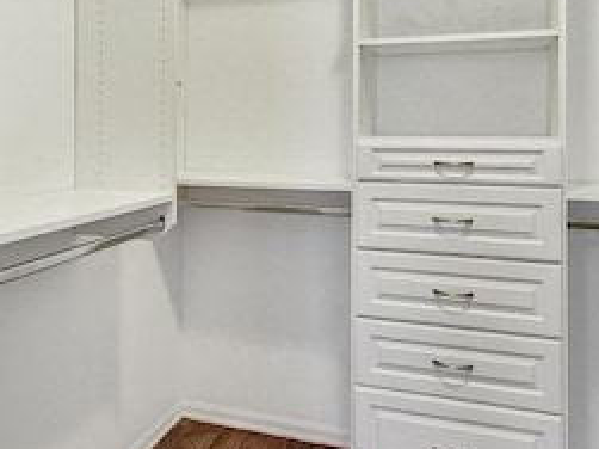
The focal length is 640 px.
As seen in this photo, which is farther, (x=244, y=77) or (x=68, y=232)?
(x=244, y=77)

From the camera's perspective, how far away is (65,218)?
4.77 ft

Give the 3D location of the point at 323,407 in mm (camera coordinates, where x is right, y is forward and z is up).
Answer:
(87, 2679, -711)

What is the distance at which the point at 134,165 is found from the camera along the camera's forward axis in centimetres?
201

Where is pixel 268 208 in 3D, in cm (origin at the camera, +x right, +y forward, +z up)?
(-13, 253, 7)

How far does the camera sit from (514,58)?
228cm

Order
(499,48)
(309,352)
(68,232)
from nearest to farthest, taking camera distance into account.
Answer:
(68,232)
(499,48)
(309,352)

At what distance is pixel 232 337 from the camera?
2.76m

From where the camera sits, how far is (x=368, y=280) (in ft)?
6.98

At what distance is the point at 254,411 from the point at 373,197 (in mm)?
1171

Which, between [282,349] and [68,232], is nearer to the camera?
[68,232]

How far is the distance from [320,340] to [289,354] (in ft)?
0.48

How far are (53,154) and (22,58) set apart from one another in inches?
12.5

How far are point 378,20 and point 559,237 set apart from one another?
1.02 m

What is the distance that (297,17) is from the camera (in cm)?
249

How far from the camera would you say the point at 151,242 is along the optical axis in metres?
2.53

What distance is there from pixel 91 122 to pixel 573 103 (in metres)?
1.66

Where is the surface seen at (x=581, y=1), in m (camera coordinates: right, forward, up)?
(0.98, 2.21, 0.79)

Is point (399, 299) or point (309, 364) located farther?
point (309, 364)

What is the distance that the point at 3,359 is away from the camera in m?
1.74

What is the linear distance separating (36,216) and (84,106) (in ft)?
2.26

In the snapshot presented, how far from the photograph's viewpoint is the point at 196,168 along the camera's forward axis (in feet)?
8.76

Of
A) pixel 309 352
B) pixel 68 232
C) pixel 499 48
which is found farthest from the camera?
pixel 309 352
